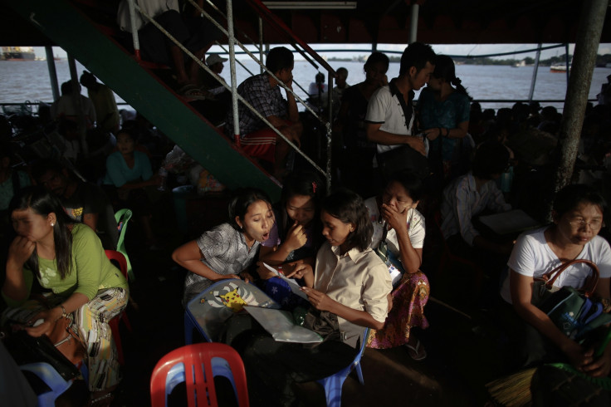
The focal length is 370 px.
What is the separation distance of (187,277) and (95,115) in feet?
22.6

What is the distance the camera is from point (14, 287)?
224 cm

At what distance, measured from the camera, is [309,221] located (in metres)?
2.66

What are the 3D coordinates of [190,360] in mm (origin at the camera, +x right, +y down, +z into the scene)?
(-557, 758, 1791)

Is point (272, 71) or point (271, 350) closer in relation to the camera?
point (271, 350)

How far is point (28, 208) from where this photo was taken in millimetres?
2133

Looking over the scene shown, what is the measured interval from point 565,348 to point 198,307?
2155 mm

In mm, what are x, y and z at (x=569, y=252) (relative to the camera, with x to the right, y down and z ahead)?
(1658, 310, 2318)

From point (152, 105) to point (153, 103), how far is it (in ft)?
0.09

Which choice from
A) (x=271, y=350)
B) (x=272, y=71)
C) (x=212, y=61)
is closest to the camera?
(x=271, y=350)

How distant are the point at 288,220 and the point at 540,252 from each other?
1.70 metres

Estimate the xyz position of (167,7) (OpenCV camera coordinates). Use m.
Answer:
(-1.41, -2.00, 3.78)

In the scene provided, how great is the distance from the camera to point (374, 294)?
2162 mm

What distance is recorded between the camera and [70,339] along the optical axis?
224cm

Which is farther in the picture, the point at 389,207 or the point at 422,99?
the point at 422,99

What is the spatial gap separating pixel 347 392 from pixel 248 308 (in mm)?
954

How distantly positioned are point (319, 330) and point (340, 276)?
0.38 meters

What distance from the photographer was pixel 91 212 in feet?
10.6

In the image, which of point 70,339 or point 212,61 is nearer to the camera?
point 70,339

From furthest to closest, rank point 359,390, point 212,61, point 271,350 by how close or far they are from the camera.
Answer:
point 212,61
point 359,390
point 271,350

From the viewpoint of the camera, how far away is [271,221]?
257cm

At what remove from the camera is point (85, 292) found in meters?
2.33

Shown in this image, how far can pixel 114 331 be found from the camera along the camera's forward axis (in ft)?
8.52
